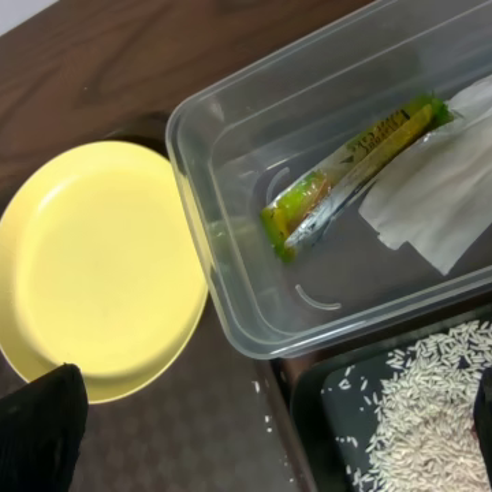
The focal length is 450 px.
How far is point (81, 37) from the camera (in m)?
0.38
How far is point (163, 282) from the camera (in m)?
0.31
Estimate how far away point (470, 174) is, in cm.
25.6
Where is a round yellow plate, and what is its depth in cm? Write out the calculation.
Location: (94, 287)
Opposite edges: (55, 158), (125, 394)
Span in pixels = √((125 − 55)² + (394 − 158)²) = 246 px
Physical span ≈ 18.4 cm
Distance = focal length × physical span / span in pixels = 450 × 18.4 / 246 = 33.7 cm
